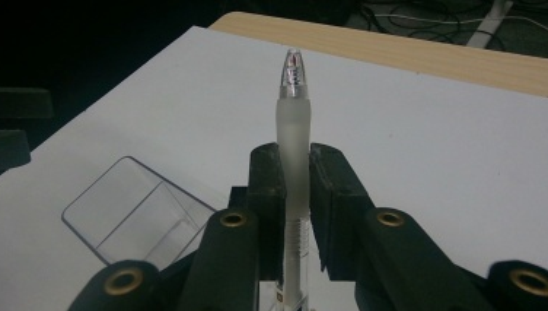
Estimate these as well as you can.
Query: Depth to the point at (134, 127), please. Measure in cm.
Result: The camera is 42.6 centimeters from the point at (134, 127).
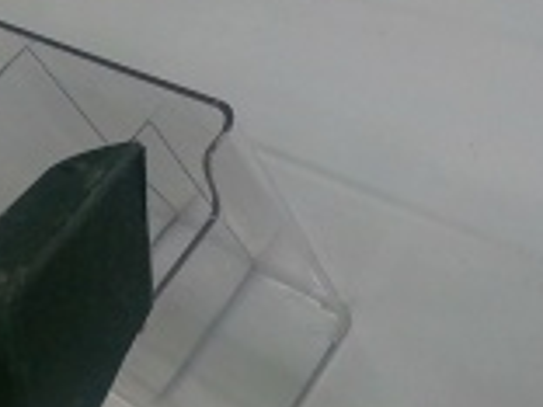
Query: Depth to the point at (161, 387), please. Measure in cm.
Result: The camera is 25.3 centimeters from the point at (161, 387).
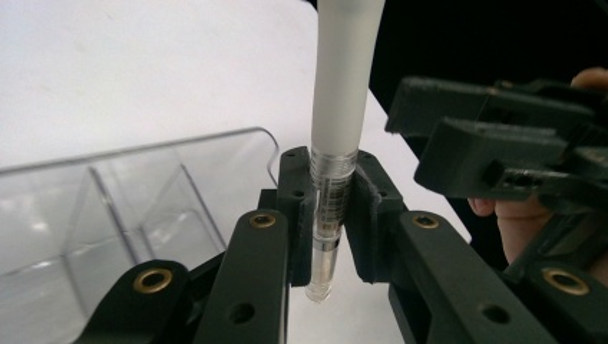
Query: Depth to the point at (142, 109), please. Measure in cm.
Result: The camera is 24.3 centimeters from the point at (142, 109).
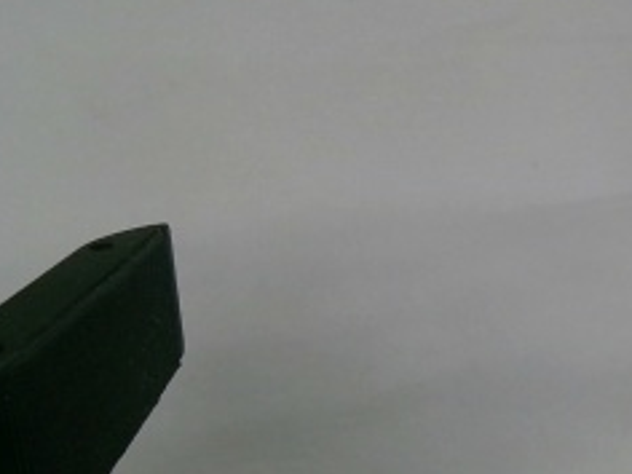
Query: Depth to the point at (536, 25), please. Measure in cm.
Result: The camera is 25.0 centimeters from the point at (536, 25).
